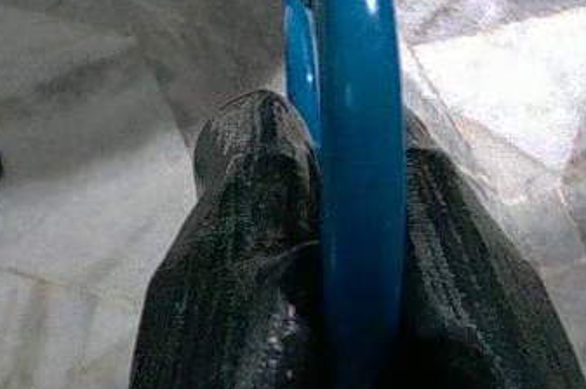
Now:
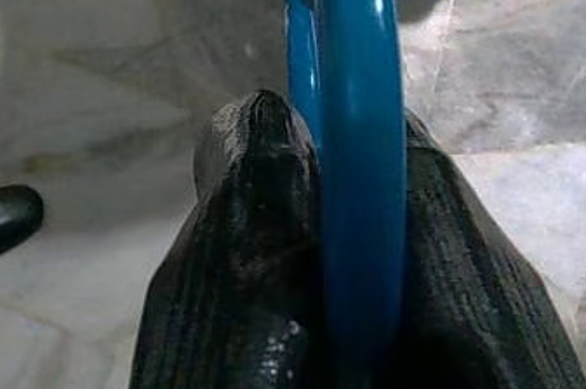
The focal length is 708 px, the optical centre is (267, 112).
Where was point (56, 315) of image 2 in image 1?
[30, 264]
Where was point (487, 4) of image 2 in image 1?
out of view
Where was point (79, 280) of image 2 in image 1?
[49, 225]
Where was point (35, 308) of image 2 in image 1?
[7, 260]
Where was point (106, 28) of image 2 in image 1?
out of view
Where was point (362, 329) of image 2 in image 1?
on the gripper
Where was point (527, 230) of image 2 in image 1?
[504, 110]
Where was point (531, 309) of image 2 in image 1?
on the gripper
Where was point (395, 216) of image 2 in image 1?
on the gripper
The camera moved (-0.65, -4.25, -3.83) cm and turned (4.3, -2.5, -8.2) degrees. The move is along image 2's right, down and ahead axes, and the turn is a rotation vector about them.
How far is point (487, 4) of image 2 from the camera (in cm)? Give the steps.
In image 1: out of view, so can't triangulate
Estimated depth ≈ 102.3 cm
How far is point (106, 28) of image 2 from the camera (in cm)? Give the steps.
In image 1: out of view, so can't triangulate
Estimated depth ≈ 89.8 cm
